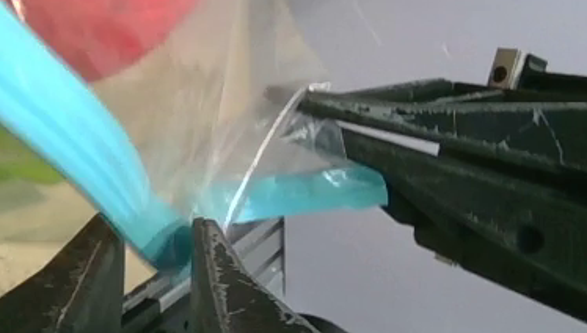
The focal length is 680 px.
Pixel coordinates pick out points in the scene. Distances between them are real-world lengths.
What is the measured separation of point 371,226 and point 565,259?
1.711 feet

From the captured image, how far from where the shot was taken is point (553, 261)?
18.9cm

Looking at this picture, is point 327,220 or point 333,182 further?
point 327,220

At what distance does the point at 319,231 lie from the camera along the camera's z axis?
72.6cm

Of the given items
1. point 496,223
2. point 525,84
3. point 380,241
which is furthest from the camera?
point 380,241

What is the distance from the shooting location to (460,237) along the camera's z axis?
0.762 ft

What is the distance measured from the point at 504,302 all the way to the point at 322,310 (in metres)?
0.178

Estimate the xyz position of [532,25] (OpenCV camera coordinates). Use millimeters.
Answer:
(208, -125, 628)

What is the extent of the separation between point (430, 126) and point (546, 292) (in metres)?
0.065

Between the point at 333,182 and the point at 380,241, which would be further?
the point at 380,241

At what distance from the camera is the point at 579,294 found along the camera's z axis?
21.4 cm

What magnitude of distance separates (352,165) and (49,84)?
11.7 centimetres

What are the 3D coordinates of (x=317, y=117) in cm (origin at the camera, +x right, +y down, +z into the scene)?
(0.6, -1.4, 19.8)

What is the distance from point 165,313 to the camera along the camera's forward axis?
0.481 meters

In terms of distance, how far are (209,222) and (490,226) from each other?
0.292ft

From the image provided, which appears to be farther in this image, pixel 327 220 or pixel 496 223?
pixel 327 220

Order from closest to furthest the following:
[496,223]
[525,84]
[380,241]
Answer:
[496,223], [525,84], [380,241]

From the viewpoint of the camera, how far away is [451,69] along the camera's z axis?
25.78 inches

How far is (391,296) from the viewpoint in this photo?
71.5 centimetres

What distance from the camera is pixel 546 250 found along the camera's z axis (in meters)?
0.190

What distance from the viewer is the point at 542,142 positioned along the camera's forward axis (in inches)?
7.47

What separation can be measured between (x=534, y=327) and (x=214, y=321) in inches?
25.43

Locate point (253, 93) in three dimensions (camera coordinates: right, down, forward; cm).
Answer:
(-1.2, -2.1, 19.5)
